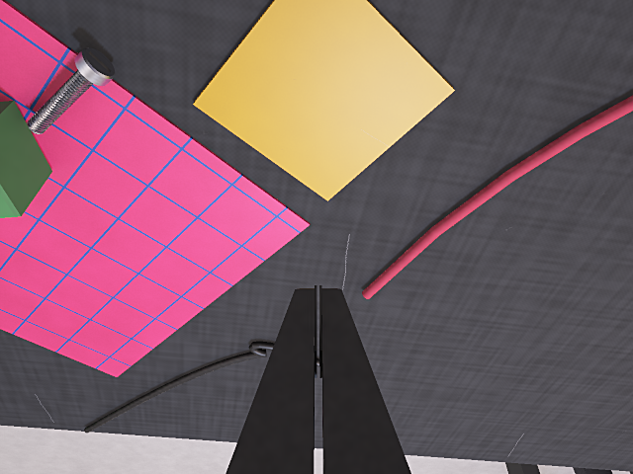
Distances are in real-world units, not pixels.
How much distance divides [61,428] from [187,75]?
1.200ft

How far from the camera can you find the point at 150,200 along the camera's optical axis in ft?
0.855

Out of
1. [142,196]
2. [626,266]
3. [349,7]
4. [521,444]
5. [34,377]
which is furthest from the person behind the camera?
[521,444]

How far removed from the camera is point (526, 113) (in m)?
0.229

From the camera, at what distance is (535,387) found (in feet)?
1.288

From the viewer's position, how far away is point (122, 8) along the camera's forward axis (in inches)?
7.75

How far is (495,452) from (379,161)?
14.32 inches

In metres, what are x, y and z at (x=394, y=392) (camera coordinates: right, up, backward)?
(0.063, -0.127, -0.396)

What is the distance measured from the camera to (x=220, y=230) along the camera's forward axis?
0.903ft

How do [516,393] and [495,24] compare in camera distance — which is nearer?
[495,24]

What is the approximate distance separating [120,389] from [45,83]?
261mm

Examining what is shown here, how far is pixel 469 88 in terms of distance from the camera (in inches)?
8.70

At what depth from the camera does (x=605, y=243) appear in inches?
11.27

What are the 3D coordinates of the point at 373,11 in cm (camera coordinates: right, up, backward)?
(2.3, 9.1, -19.6)

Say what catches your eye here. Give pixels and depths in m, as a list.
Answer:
- bolt [73,88]: 0.207 m
- tile [322,89]: 0.218 m

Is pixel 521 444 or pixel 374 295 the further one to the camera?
pixel 521 444

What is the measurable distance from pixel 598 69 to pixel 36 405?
460mm

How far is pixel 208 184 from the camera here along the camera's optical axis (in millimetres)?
254
